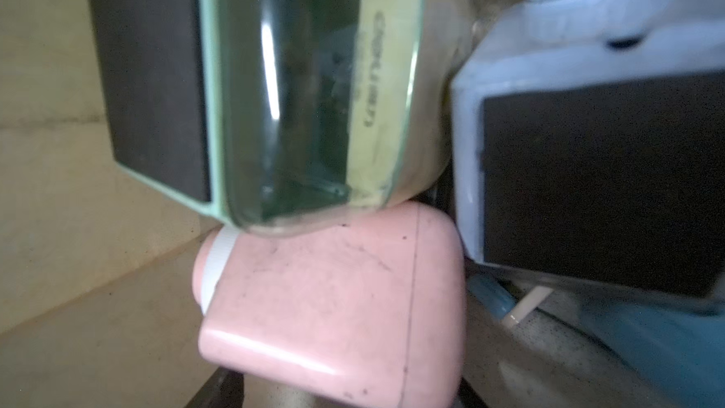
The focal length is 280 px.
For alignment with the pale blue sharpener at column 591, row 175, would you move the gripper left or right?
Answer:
Right
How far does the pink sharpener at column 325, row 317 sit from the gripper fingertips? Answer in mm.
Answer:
39 mm
